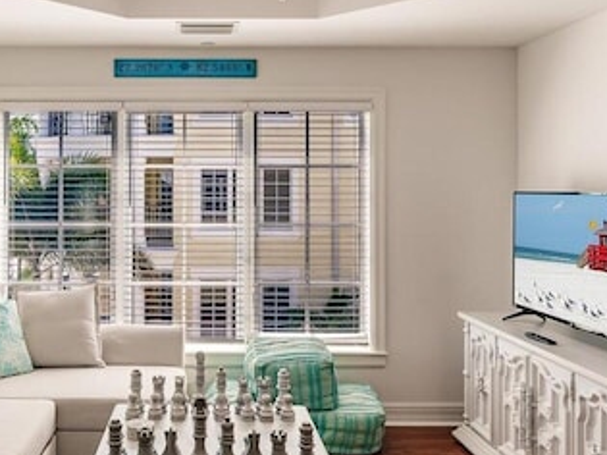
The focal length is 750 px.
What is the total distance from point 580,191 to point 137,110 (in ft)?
8.73

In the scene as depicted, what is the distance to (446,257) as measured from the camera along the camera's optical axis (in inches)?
202

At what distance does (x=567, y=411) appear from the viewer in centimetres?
356

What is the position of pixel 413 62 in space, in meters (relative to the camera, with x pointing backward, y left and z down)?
(-5.02, -0.70, -1.08)

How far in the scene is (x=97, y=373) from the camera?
4.14 metres

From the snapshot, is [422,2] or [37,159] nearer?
[422,2]

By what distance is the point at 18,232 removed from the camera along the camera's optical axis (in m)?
4.80

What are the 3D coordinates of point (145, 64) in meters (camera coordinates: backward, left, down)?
(-4.78, 1.03, -1.06)

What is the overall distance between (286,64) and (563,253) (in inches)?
80.0

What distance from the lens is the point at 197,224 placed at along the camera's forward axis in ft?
16.3

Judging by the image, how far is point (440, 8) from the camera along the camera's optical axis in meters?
3.95

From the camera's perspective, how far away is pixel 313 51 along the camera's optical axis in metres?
4.93

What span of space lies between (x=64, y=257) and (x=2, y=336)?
3.08ft

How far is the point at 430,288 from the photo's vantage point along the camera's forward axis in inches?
202

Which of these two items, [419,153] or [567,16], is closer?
[567,16]

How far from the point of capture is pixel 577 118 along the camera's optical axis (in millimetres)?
4402

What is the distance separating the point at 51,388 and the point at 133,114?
6.26 ft

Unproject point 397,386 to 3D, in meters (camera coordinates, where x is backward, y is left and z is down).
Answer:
(-5.12, -0.59, 1.02)

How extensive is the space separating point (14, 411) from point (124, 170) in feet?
6.32

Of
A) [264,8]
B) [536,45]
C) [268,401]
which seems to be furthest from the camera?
[536,45]

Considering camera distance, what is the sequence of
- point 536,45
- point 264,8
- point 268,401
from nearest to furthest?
1. point 268,401
2. point 264,8
3. point 536,45

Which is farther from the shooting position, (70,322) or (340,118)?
(340,118)

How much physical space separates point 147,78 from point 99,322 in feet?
5.26
